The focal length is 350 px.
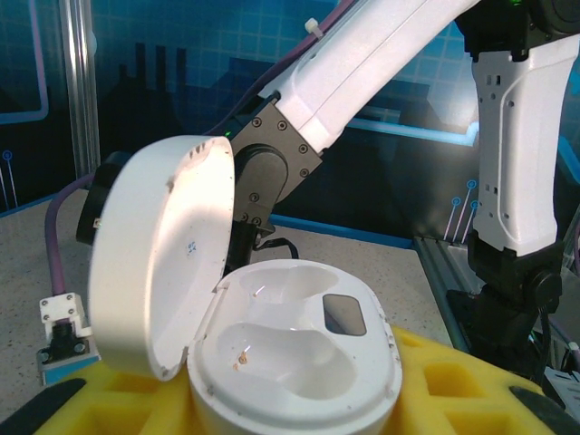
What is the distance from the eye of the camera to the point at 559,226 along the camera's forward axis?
666 millimetres

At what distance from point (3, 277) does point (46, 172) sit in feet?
1.119

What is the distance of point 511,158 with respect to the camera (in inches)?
12.38

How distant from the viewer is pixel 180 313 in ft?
0.237

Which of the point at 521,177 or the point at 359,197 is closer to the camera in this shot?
the point at 521,177

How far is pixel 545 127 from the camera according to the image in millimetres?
302

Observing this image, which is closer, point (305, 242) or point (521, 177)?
point (521, 177)

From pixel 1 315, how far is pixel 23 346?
63 millimetres

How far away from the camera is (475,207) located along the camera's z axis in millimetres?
692

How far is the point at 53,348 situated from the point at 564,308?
2.148 ft

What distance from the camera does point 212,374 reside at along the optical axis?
2.32 inches

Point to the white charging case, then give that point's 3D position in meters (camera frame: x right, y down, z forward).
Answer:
(299, 353), at (0.002, 0.025, 0.064)

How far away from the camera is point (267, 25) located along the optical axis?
0.644m

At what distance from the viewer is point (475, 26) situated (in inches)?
11.71

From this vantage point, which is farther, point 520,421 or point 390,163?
point 390,163

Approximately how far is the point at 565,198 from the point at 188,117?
746 millimetres

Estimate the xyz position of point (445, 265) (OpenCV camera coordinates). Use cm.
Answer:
(27.1, 8.5, 61.3)

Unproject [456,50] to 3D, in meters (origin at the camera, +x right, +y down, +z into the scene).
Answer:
(0.290, -0.291, 0.610)
